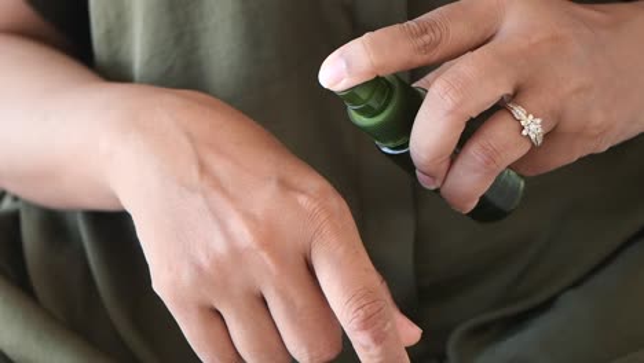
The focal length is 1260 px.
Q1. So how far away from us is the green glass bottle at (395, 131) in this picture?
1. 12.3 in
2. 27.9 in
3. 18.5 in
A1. 3

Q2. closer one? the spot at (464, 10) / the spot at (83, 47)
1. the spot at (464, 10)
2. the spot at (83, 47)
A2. 1

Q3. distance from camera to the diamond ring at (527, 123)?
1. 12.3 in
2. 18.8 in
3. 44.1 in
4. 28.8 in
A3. 2

